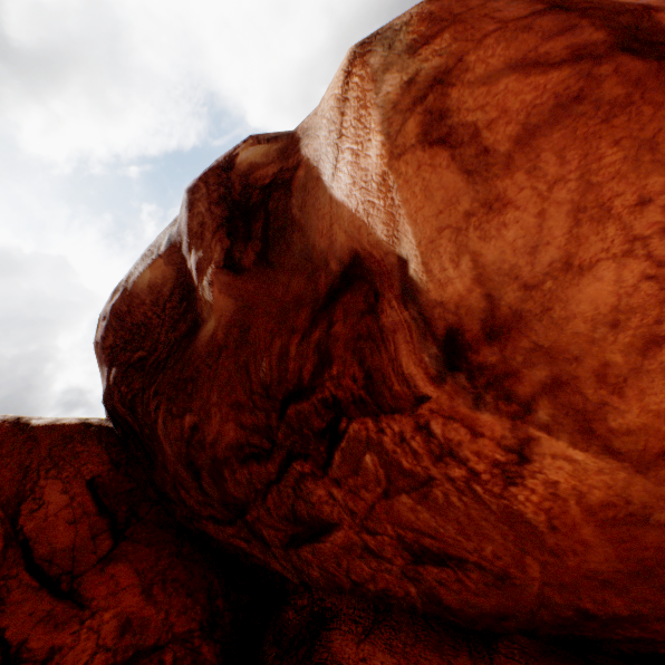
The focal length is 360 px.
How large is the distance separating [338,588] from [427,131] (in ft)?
27.1

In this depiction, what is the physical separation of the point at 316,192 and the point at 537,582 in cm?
713

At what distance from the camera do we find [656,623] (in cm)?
496

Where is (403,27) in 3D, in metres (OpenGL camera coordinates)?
(0.95, 4.10, -4.92)

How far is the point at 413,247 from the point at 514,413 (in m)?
2.35

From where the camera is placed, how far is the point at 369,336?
18.6 ft

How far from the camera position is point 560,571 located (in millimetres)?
4843

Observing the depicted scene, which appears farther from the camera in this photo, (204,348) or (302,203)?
(204,348)

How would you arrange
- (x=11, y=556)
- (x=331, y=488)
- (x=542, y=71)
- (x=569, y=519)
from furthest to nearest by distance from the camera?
(x=11, y=556) → (x=331, y=488) → (x=569, y=519) → (x=542, y=71)

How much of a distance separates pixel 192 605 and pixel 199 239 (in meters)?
8.99

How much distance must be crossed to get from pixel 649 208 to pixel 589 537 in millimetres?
3910

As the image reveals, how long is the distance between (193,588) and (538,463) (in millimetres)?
9325

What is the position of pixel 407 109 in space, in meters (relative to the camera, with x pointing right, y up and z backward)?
(0.92, 2.72, -4.45)

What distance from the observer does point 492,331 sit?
163 inches

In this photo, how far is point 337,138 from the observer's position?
570 cm

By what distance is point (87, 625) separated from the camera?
737 cm

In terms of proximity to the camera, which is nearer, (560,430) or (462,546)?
(560,430)

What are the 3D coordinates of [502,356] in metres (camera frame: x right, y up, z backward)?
(1.97, -0.28, -4.14)

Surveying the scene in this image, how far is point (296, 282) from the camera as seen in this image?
690cm

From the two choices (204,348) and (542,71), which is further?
(204,348)

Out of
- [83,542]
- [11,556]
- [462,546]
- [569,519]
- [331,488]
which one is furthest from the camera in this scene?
[83,542]

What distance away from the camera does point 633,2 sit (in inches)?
145

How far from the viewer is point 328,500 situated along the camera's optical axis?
245 inches
